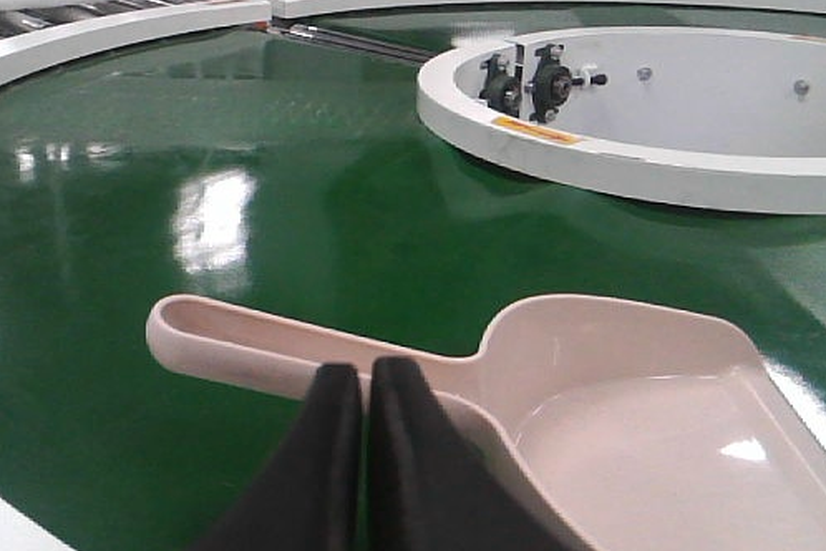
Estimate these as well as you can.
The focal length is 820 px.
### The dustpan at (634, 429) is the target. How far do I shift sideways and vertically to align? A rough figure will do.
5 inches right; 6 inches down

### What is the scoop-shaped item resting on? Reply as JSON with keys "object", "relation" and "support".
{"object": "pink dustpan", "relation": "on", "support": "glossy green surface"}

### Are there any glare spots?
Yes, bright light reflects off the shiny green surface and the pink plastic.

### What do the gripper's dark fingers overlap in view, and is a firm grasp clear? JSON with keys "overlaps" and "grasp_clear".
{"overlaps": "pink dustpan", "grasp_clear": false}

